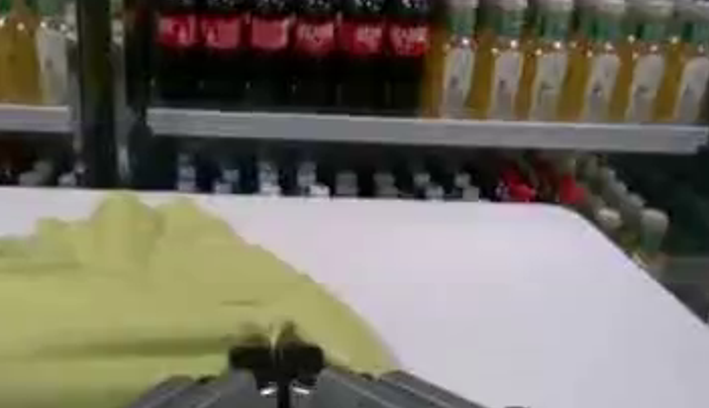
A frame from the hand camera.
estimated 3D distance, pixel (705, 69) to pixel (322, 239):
35.2 inches
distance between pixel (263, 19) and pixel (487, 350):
29.1 inches
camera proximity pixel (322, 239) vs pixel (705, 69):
pixel (322, 239)
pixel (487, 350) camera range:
15.1 inches
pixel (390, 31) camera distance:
40.6 inches
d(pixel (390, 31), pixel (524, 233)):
22.7 inches
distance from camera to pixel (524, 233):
21.1 inches
